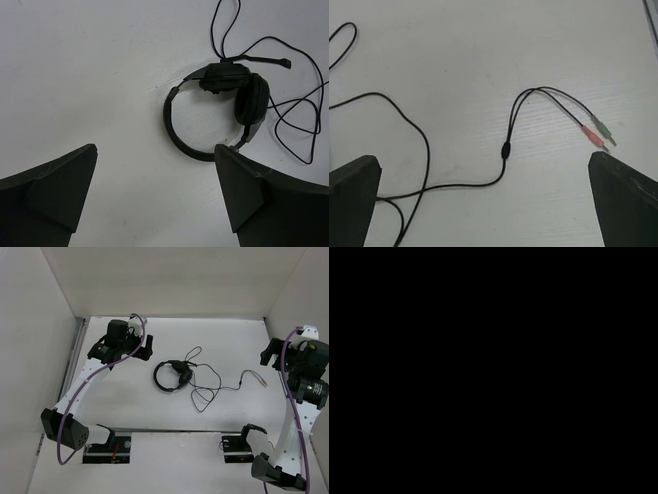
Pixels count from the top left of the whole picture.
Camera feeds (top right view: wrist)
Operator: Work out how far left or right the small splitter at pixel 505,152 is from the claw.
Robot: right 0.017 m
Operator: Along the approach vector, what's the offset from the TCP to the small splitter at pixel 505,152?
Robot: 0.182 m
